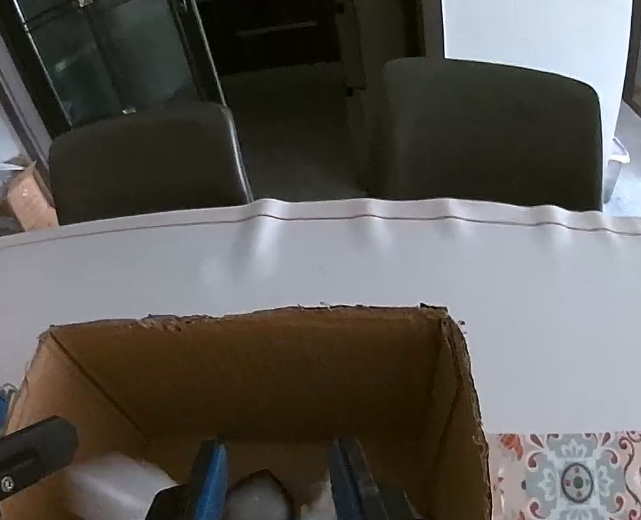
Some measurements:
**Question:** Need depth of the point at 43,59 from the camera. In inches, please.
**Answer:** 50.2 in

**Question:** I wonder if the point at 318,127 is further away from the camera than the point at 384,391. True or false?
**Answer:** true

**Question:** I need to know which is nearer the camera, the point at 226,1 or the point at 291,419.
**Answer:** the point at 291,419

**Question:** Tell me the distance from the viewpoint to the point at 600,228. In inches, please.
**Answer:** 17.8 in

**Question:** Can you estimate how far the point at 291,419 is from the point at 600,228 in inches?
**Answer:** 17.1 in

